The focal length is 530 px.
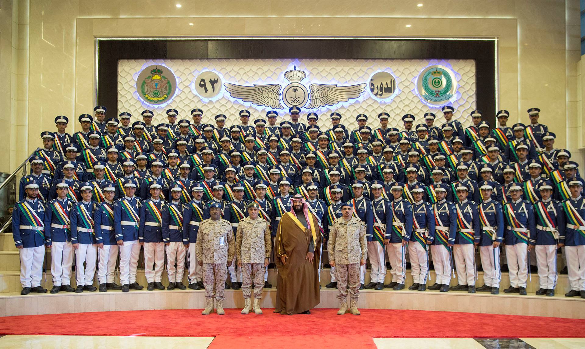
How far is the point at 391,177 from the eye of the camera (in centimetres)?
971

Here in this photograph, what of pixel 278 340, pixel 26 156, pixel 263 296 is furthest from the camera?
pixel 26 156

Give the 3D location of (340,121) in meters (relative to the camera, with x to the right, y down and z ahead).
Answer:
(1.29, -1.42, 14.11)

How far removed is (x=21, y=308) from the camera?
8.12 meters

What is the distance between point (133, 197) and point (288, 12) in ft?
23.6

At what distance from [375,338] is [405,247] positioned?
2.88 m

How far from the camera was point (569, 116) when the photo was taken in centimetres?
1345

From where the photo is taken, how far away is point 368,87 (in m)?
14.1

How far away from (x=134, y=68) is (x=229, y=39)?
2.66 metres

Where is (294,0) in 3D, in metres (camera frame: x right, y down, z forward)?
(0.05, -4.61, 14.05)

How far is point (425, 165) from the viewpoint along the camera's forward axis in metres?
10.5

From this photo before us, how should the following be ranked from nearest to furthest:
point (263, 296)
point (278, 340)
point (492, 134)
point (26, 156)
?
point (278, 340) → point (263, 296) → point (492, 134) → point (26, 156)

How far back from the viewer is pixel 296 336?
668 centimetres

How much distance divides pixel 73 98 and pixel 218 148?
199 inches

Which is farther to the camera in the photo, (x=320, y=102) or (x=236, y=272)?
(x=320, y=102)

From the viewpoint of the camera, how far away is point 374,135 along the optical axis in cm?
1177

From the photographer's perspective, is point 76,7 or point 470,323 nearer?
point 470,323

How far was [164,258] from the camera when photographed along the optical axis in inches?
361

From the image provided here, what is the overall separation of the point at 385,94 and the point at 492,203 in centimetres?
579

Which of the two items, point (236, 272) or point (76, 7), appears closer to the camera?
point (236, 272)

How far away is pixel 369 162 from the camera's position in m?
10.4

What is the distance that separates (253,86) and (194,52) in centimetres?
177

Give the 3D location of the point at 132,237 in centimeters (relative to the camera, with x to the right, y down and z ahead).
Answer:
(-271, 107, 900)
